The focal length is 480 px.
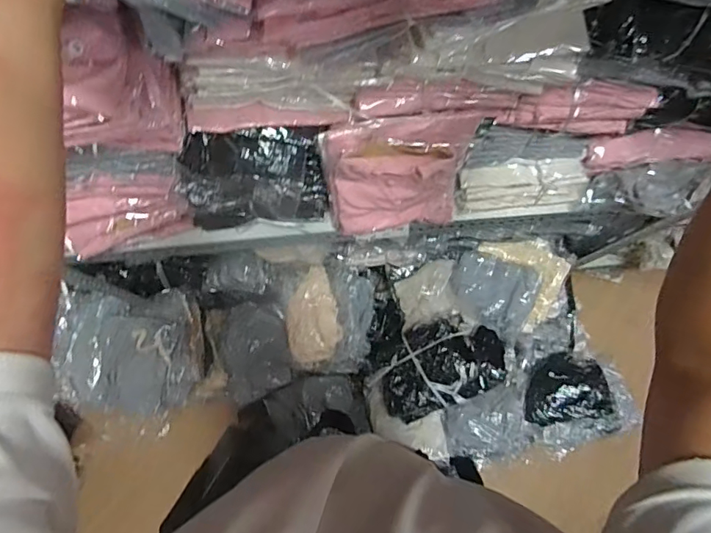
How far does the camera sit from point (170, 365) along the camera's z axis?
114.3 cm

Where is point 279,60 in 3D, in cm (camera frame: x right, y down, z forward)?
(-8.8, -23.9, 55.2)

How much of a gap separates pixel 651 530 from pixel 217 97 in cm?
58.3

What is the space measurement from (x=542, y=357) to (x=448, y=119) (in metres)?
0.83

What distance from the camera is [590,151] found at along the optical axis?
2.782ft

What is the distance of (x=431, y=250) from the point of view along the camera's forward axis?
114.2 cm

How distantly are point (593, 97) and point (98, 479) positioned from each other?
1579 mm

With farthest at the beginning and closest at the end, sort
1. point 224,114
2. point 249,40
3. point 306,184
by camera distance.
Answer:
point 306,184, point 224,114, point 249,40

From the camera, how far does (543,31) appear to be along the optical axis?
0.56m

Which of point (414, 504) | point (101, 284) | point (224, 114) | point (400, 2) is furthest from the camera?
point (101, 284)

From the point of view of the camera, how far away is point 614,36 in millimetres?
560

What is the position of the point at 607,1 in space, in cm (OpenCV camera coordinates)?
(29.3, -30.8, 55.3)

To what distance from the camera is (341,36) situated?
1.580 feet

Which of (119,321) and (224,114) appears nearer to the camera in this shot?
(224,114)

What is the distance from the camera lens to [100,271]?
114.4cm

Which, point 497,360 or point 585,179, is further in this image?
point 497,360

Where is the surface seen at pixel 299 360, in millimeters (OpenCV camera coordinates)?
(-138, 230, 1166)

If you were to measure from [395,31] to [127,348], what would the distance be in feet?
3.25

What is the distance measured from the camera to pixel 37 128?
0.568 feet

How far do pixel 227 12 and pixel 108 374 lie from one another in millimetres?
995

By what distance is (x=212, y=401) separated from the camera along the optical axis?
55.98 inches

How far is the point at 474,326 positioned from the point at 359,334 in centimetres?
30.3

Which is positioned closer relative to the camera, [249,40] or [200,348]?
[249,40]
